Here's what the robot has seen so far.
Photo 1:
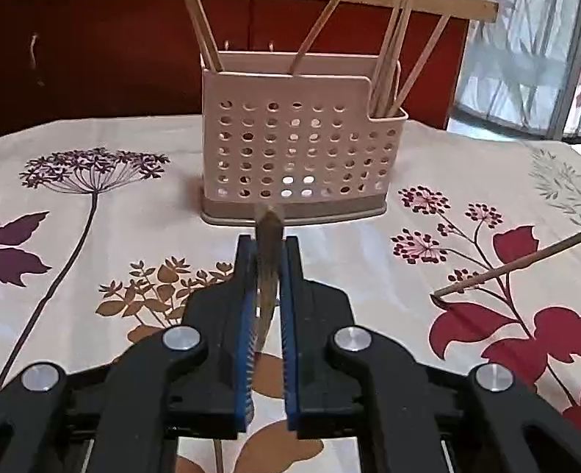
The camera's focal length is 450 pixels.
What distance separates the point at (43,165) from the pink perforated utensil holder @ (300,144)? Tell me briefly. Just about 300 mm.
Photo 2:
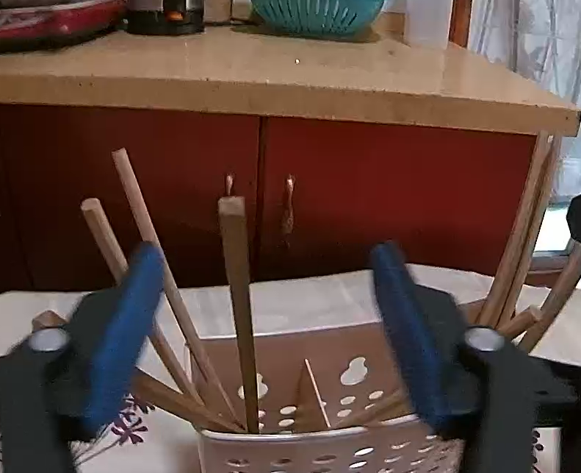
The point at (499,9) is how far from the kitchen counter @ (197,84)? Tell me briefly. roughly 1133 mm
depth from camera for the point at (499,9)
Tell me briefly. Its depth is about 1149 mm.
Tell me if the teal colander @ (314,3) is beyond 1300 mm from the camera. Nope.
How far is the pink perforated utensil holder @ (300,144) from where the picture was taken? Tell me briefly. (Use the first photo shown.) 375 mm from the camera.
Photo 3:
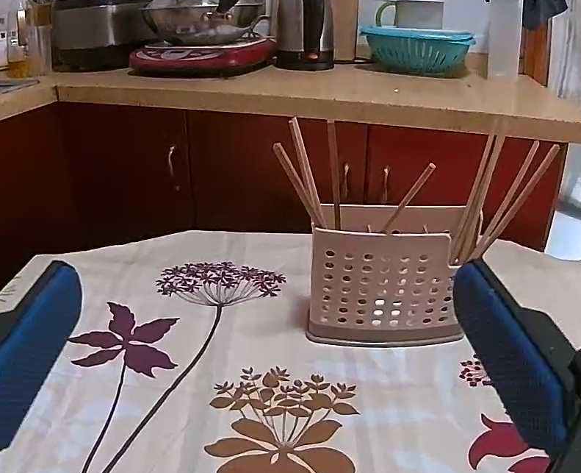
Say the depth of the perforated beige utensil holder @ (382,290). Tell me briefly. I'd say 466 mm.
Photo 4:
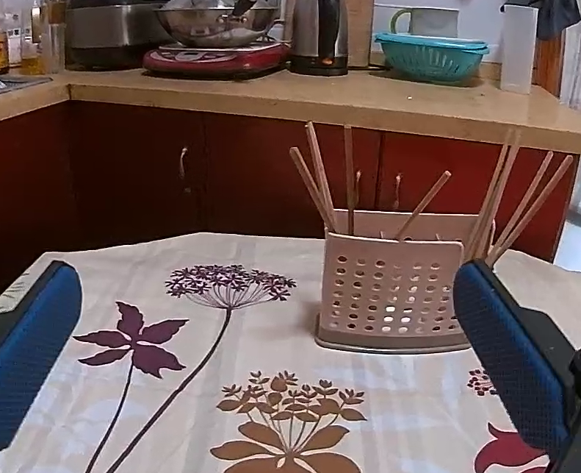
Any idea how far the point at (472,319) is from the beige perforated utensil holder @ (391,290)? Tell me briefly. approx 355 mm
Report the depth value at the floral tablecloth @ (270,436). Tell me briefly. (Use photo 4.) Roughly 391 mm from the viewpoint.
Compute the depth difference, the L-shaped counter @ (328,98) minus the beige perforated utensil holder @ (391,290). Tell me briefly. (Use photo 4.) Approximately 348 mm.
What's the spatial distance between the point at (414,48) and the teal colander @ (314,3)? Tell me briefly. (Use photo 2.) Just about 204 mm.
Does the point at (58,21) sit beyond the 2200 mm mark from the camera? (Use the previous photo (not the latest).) Nope.
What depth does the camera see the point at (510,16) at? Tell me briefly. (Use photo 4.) 879 mm, roughly.
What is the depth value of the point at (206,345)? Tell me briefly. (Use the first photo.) Close to 80 mm.
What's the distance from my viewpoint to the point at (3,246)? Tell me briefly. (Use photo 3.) The camera is 847 mm from the point at (3,246).
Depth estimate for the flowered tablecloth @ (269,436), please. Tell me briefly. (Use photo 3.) The camera is 390 mm from the flowered tablecloth @ (269,436).
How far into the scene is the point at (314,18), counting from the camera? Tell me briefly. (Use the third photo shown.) I'd say 961 mm.
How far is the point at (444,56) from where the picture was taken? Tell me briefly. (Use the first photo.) I'd say 701 mm.
